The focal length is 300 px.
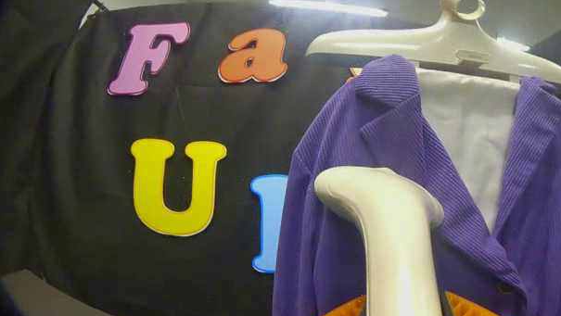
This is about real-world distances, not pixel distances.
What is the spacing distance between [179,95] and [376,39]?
0.76m

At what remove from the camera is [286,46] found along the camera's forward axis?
3.232ft

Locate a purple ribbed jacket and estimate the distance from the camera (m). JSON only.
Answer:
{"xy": [548, 209], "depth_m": 0.224}

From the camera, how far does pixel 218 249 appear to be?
84.6cm

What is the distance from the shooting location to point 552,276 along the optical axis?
197 millimetres

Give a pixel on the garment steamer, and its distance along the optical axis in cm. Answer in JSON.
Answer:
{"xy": [400, 302], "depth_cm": 9.9}

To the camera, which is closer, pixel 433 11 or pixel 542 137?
pixel 542 137

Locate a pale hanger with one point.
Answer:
(447, 43)

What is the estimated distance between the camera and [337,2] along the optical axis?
107.34 inches

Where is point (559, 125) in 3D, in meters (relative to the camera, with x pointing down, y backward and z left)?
(-0.048, -0.235, -0.308)

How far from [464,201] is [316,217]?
0.14 m

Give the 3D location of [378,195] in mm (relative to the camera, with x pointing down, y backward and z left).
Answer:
(23, -157, -52)

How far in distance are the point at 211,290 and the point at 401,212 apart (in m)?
0.83

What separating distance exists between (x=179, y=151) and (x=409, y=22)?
1.03 meters

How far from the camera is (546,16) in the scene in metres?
1.90

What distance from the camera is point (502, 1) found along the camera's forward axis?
6.484 ft

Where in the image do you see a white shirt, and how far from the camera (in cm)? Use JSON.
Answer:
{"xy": [475, 135], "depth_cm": 27.6}

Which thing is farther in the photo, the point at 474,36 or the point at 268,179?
the point at 268,179

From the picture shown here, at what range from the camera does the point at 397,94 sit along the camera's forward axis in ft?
0.91

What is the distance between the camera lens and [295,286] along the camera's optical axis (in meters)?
0.28

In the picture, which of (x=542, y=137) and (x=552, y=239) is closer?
(x=552, y=239)
